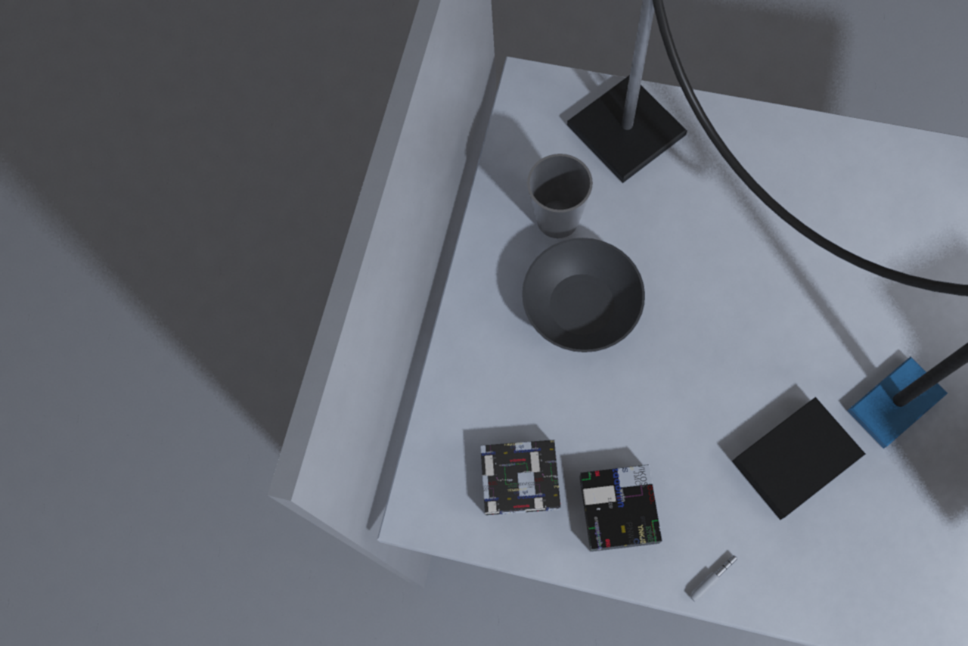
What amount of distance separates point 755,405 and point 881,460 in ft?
0.481

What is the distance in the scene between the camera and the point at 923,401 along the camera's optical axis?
1.080 meters

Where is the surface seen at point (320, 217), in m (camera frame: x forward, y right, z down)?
(1.979, -0.334, -0.215)

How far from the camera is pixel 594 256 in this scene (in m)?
1.150

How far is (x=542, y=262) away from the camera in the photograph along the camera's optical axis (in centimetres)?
113.9

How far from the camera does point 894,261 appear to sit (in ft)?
3.778

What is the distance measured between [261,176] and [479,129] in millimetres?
849

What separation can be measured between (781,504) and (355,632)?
0.931 metres

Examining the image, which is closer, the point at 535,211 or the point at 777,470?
the point at 777,470

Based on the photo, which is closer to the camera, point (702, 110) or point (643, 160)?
point (702, 110)

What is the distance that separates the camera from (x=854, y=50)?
2.048 metres

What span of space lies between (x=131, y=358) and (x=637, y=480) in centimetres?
120.7

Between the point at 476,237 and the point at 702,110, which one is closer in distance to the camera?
the point at 702,110

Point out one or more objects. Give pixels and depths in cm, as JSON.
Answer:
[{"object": "box", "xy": [620, 507], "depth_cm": 104.4}]

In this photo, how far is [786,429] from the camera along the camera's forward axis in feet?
3.505

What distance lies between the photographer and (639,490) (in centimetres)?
104.9

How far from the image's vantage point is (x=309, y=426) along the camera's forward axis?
2.609 ft

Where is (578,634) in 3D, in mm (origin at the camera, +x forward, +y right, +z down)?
(1692, 164, 543)
